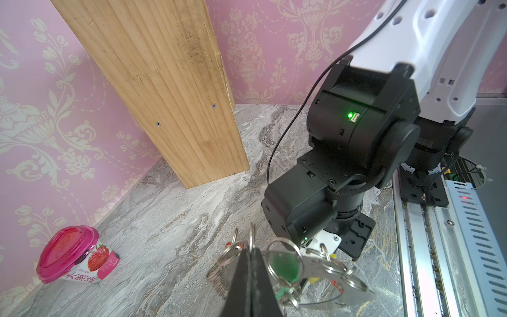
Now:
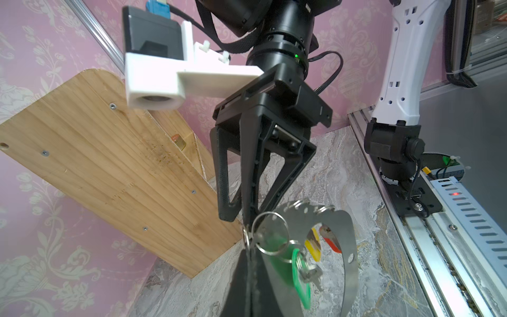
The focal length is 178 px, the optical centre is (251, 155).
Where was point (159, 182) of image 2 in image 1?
[184, 81]
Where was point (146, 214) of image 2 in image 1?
[162, 109]
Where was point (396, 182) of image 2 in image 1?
[412, 170]
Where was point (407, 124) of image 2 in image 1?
moved
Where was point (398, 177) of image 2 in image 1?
[416, 166]
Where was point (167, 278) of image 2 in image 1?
[163, 182]
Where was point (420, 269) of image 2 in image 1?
[404, 245]
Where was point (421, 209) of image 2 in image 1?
[426, 199]
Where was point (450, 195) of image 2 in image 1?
[460, 197]
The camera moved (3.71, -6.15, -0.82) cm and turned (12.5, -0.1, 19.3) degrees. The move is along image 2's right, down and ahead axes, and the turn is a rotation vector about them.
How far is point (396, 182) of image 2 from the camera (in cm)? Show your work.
In image 1: (412, 170)
Lens distortion: small
Without the rotation = (412, 170) rotated by (-12.5, 0.1, -19.3) degrees = (416, 154)
Shift in y = 154 - 182 = -28 px
Pixels from centre = 154 - 155 = -1 px
Depth = (focal length · move down - pixels from centre · move ahead) / shift = (178 · (-6.15) - (-1) · (-0.82)) / (-28) = (-1094.7 - 0.82) / (-28) = -1095.52 / (-28) = 39.1 cm
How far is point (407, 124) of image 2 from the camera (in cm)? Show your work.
In image 1: it moved, so can't triangulate
Estimated depth ≈ 31.4 cm
